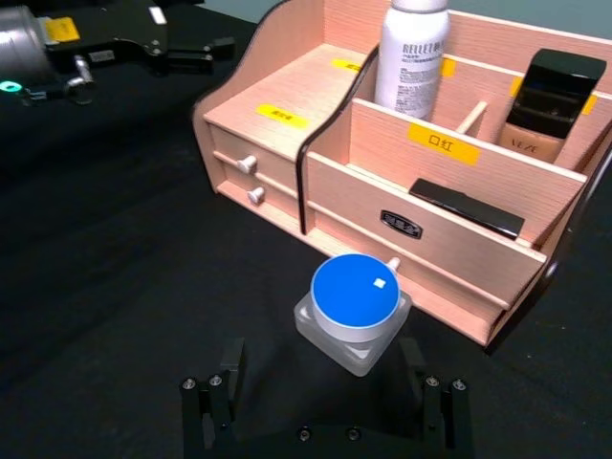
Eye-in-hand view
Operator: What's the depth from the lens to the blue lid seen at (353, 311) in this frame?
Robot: ~8.7 in
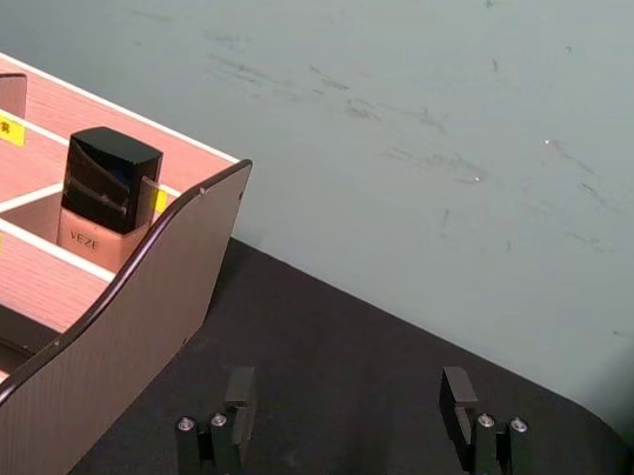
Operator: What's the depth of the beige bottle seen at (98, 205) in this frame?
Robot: ~9.0 in
